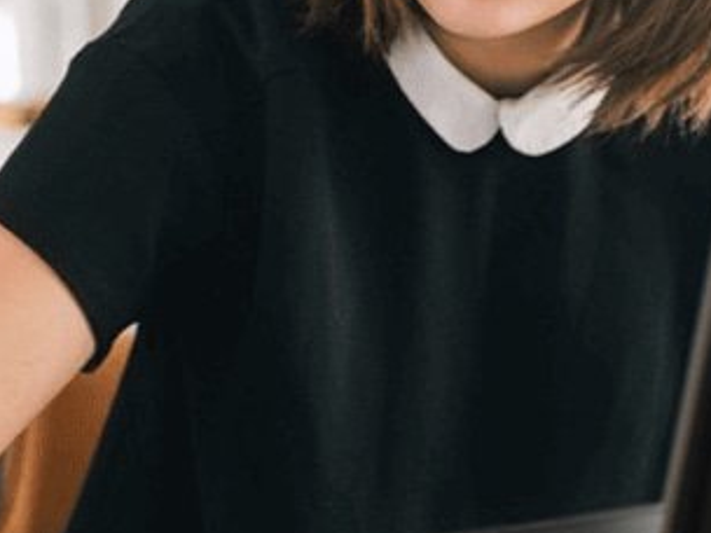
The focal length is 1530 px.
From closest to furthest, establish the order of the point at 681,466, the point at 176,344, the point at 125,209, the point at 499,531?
the point at 681,466
the point at 499,531
the point at 125,209
the point at 176,344

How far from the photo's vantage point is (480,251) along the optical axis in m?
0.93

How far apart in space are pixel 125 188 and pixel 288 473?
0.70ft

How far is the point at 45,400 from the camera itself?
30.1 inches

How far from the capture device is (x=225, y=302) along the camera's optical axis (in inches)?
36.0

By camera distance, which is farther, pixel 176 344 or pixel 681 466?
pixel 176 344

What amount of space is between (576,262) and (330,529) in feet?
0.72

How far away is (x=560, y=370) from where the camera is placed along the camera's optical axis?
0.94 meters

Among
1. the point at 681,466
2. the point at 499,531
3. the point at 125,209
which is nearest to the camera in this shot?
the point at 681,466

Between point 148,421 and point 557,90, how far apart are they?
0.32 meters

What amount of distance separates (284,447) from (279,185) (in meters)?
0.15

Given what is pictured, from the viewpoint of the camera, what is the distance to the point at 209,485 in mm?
920

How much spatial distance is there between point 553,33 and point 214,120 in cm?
25

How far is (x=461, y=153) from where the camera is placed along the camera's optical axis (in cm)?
92

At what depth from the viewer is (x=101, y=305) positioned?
2.46 feet

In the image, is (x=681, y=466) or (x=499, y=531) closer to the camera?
(x=681, y=466)

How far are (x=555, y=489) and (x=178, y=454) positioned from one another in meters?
0.23

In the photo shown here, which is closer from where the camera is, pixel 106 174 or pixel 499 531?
pixel 499 531

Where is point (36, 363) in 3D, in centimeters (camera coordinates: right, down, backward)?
(-15, 4, -73)

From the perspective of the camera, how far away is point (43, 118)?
0.81 meters

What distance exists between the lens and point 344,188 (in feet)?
2.97

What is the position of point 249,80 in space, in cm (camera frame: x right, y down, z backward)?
(-6, -11, -88)

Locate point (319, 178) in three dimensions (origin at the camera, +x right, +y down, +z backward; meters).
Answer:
(-0.02, -0.05, -0.89)
